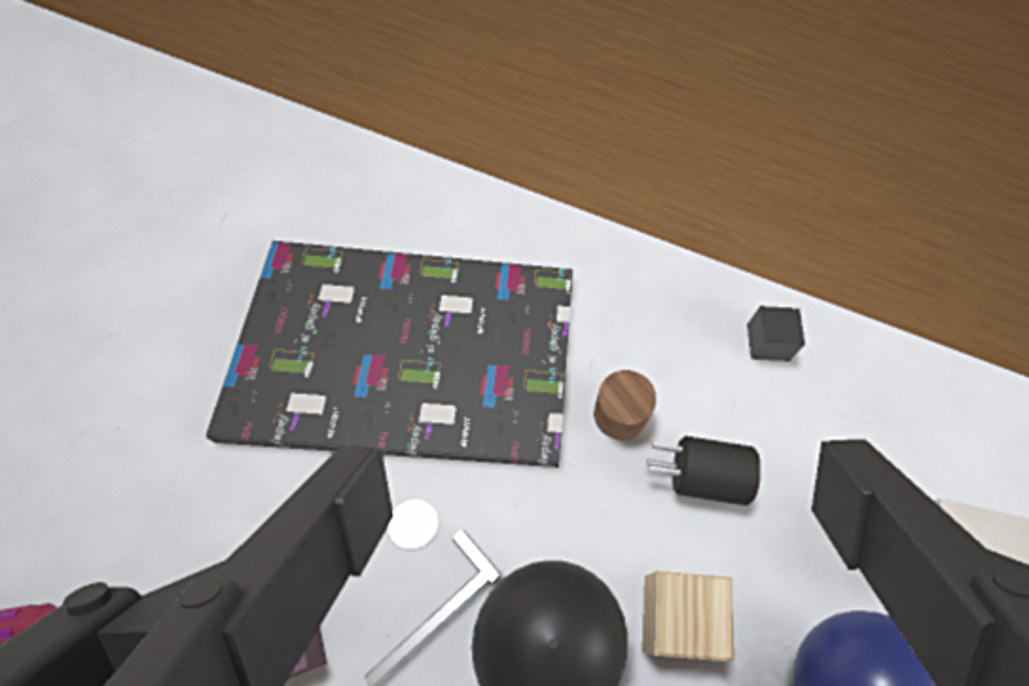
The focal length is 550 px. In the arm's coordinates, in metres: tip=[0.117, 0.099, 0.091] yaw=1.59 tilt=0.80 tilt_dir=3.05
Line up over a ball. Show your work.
Ball: at (550, 645)
Where the gripper would land if lowered straight down: (561, 564)
Error right in the picture ~ -0.007 m
Error up in the picture ~ -0.035 m
Picture right, in the arm's axes = (cos(yaw), sin(yaw)) = (cos(1.59), sin(1.59)) = (-0.019, 1.000)
Picture up, in the arm's axes = (-sin(yaw), cos(yaw)) = (-1.000, -0.019)
Move = error right * picture right + error up * picture up = -0.007 * (-0.019, 1.000) + (-0.035) * (-1.000, -0.019) = (0.035, -0.006) m
Target = tip + move = (0.117, 0.099) + (0.035, -0.006) = (0.152, 0.093) m
Length of the move = sqrt(0.035**2 + (-0.006)**2) = 0.036 m
Lined up to begin with (within 0.02 m)? 0.036 >= 0.02, so no
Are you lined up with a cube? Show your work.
Cube: at (688, 616)
Where the gripper would land if lowered straight down: (561, 564)
Error right in the picture ~ 0.056 m
Error up in the picture ~ -0.025 m
Picture right, in the arm's axes = (cos(yaw), sin(yaw)) = (cos(1.59), sin(1.59)) = (-0.019, 1.000)
Picture up, in the arm's axes = (-sin(yaw), cos(yaw)) = (-1.000, -0.019)
Move = error right * picture right + error up * picture up = 0.056 * (-0.019, 1.000) + (-0.025) * (-1.000, -0.019) = (0.024, 0.056) m
Target = tip + move = (0.117, 0.099) + (0.024, 0.056) = (0.141, 0.155) m
Length of the move = sqrt(0.024**2 + 0.056**2) = 0.061 m
Lined up (within 0.02 m)? 0.061 >= 0.02, so no
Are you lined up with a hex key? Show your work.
Hex key: at (438, 614)
Where the gripper would land if lowered straight down: (561, 564)
Error right in the picture ~ -0.057 m
Error up in the picture ~ -0.023 m
Picture right, in the arm's axes = (cos(yaw), sin(yaw)) = (cos(1.59), sin(1.59)) = (-0.019, 1.000)
Picture up, in the arm's axes = (-sin(yaw), cos(yaw)) = (-1.000, -0.019)
Move = error right * picture right + error up * picture up = -0.057 * (-0.019, 1.000) + (-0.023) * (-1.000, -0.019) = (0.024, -0.057) m
Target = tip + move = (0.117, 0.099) + (0.024, -0.057) = (0.141, 0.042) m
Length of the move = sqrt(0.024**2 + (-0.057)**2) = 0.062 m
Lined up (within 0.02 m)? 0.062 >= 0.02, so no
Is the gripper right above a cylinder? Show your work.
Cylinder: at (624, 404)
Where the gripper would land if lowered straight down: (561, 564)
Error right in the picture ~ 0.032 m
Error up in the picture ~ 0.078 m
Picture right, in the arm's axes = (cos(yaw), sin(yaw)) = (cos(1.59), sin(1.59)) = (-0.019, 1.000)
Picture up, in the arm's axes = (-sin(yaw), cos(yaw)) = (-1.000, -0.019)
Move = error right * picture right + error up * picture up = 0.032 * (-0.019, 1.000) + 0.078 * (-1.000, -0.019) = (-0.079, 0.031) m
Target = tip + move = (0.117, 0.099) + (-0.079, 0.031) = (0.038, 0.130) m
Length of the move = sqrt((-0.079)**2 + 0.031**2) = 0.085 m
Lined up (within 0.02 m)? 0.085 >= 0.02, so no
